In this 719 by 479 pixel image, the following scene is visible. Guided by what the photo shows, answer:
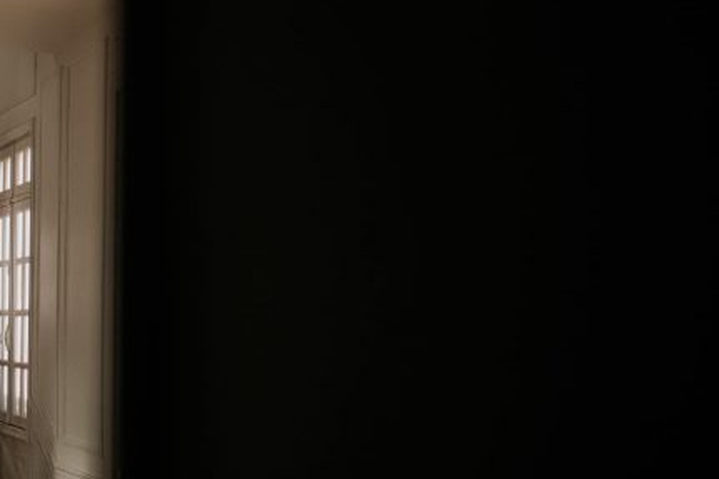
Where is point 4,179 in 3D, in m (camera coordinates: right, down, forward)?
(-2.46, -0.41, 7.96)

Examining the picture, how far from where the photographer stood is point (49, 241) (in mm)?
6575

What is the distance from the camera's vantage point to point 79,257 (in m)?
6.11

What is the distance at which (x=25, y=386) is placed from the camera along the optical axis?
727cm

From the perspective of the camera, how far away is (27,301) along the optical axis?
7343 millimetres

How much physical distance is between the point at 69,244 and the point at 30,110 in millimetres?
1295

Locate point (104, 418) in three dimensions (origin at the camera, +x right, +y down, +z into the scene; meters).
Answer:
(-1.25, 0.87, 5.69)

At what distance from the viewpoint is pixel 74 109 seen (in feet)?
20.8

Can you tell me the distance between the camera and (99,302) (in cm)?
570

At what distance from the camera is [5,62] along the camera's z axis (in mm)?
7764

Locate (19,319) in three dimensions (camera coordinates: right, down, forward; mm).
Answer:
(-2203, 517, 7486)

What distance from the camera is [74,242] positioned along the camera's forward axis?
6.19 metres

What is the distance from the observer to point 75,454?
6.07 m
